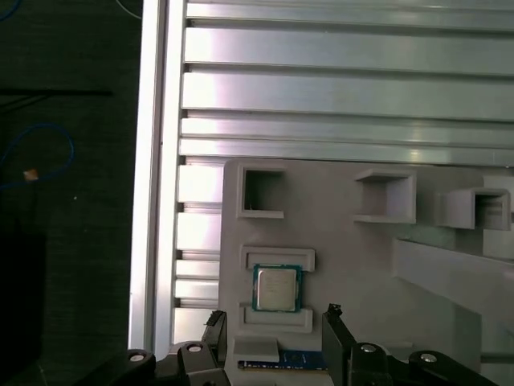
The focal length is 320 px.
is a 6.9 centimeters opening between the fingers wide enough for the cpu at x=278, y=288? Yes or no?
yes
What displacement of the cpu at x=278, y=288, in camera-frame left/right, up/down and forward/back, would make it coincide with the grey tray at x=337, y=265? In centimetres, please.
right: 5.0 centimeters, up: 1.4 centimeters, forward: 1.5 centimeters
